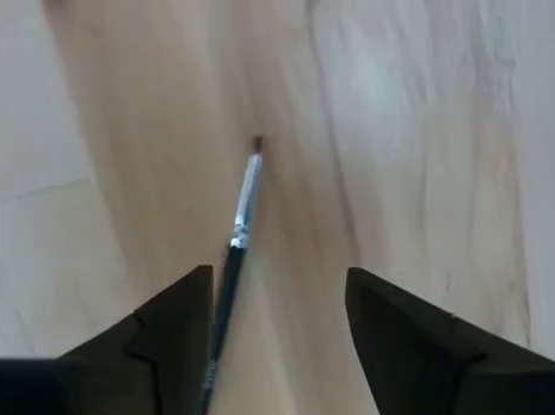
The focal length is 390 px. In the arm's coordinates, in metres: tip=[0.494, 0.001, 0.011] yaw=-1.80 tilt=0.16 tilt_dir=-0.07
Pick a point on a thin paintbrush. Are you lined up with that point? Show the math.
Thin paintbrush: pixel (239, 242)
Where the gripper would land: (277, 260)
Gap right in the picture ≈ -0.013 m
Gap up in the picture ≈ 0.006 m
Picture right, in the arm's axes = (cos(yaw), sin(yaw)) = (cos(-1.80), sin(-1.80)) = (-0.227, -0.974)
Picture up, in the arm's axes = (-sin(yaw), cos(yaw)) = (0.974, -0.227)
Move = gap right × picture right + gap up × picture up = -0.013 × (-0.227, -0.974) + 0.006 × (0.974, -0.227) = (0.009, 0.011) m
New position = tip + move = (0.494, 0.001) + (0.009, 0.011) = (0.503, 0.012) m
Length of the move = √(0.009² + 0.011²) = 0.014 m
Lined up (within 0.02 m)? 0.014 < 0.02, so yes
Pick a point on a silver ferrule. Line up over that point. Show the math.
Silver ferrule: pixel (245, 210)
Where the gripper would land: (277, 260)
Gap right in the picture ≈ -0.011 m
Gap up in the picture ≈ 0.017 m
Picture right, in the arm's axes = (cos(yaw), sin(yaw)) = (cos(-1.80), sin(-1.80)) = (-0.227, -0.974)
Picture up, in the arm's axes = (-sin(yaw), cos(yaw)) = (0.974, -0.227)
Move = gap right × picture right + gap up × picture up = -0.011 × (-0.227, -0.974) + 0.017 × (0.974, -0.227) = (0.019, 0.007) m
New position = tip + move = (0.494, 0.001) + (0.019, 0.007) = (0.513, 0.008) m
Length of the move = √(0.019² + 0.007²) = 0.02025 m
Already lined up (within 0.02 m)? 0.02025 ≥ 0.02, so no
